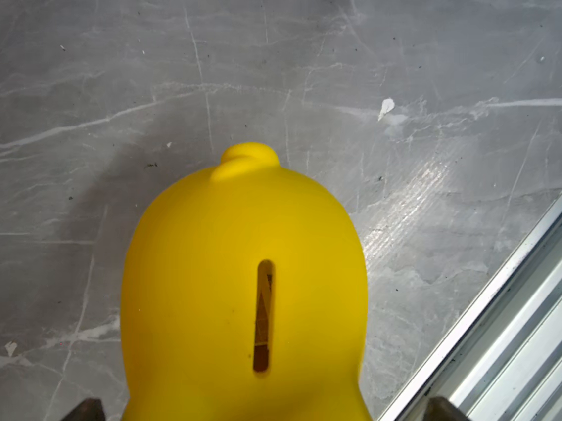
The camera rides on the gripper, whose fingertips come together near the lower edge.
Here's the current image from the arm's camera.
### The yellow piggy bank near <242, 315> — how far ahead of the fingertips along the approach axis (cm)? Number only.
1.3

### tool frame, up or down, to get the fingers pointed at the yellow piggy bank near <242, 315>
up

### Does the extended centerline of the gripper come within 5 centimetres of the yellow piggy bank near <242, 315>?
yes

